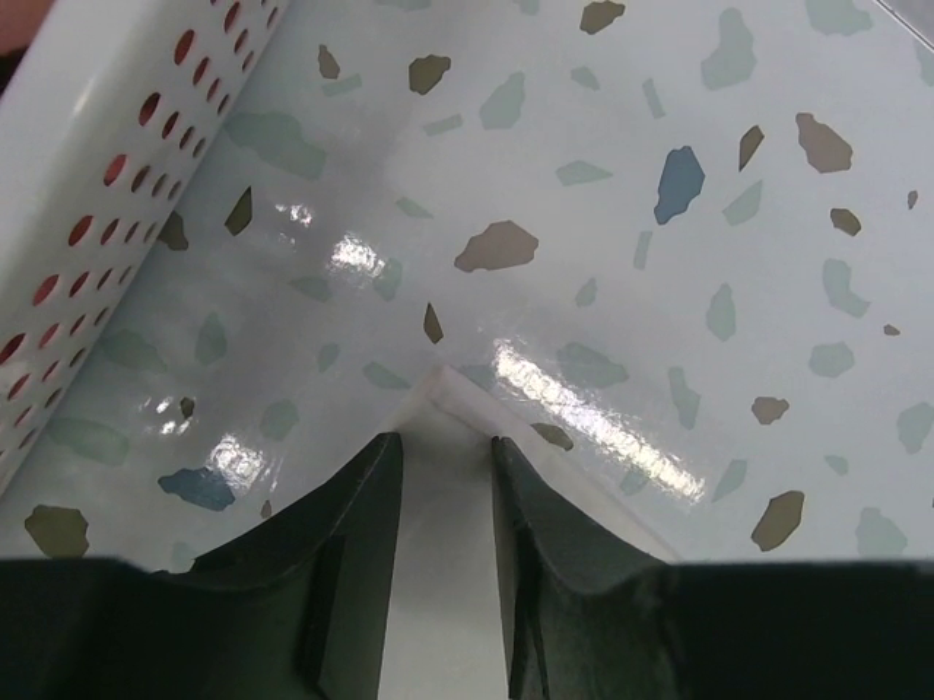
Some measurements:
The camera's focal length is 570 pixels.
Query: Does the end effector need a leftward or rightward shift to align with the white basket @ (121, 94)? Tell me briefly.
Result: In the photo, the white basket @ (121, 94) is found to the left of the gripper.
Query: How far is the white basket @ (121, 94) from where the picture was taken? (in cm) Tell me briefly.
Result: From where the picture was taken, the white basket @ (121, 94) is about 6.5 cm away.
